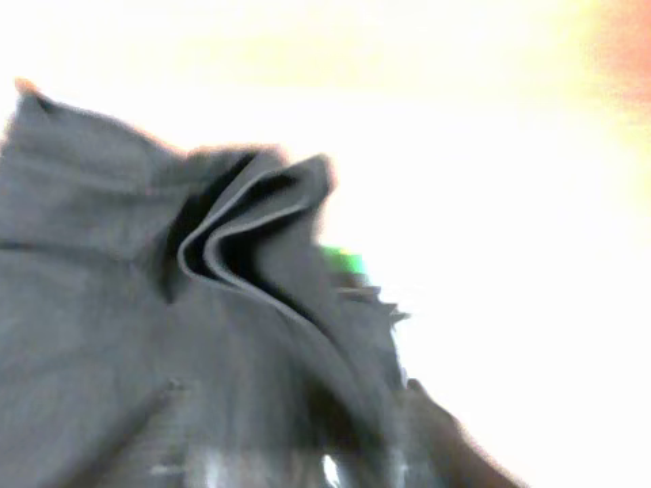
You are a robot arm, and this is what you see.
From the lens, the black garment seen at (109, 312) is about 24.6 cm away.
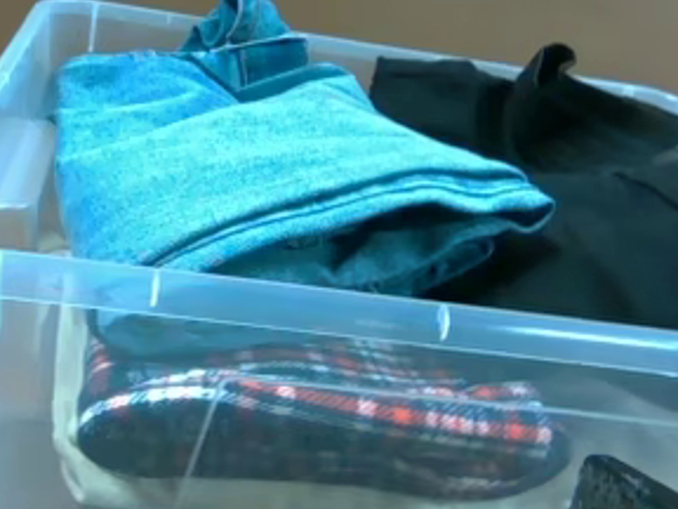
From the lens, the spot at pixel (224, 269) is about 24.9 cm away.
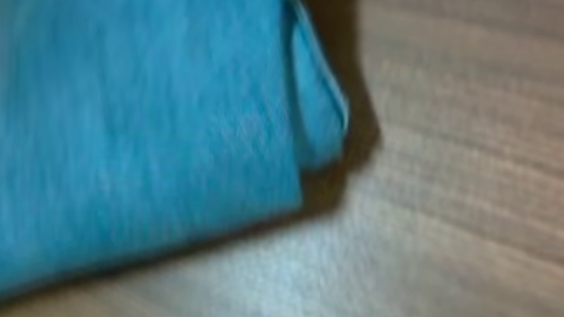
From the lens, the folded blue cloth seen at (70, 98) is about 22.4 cm away.
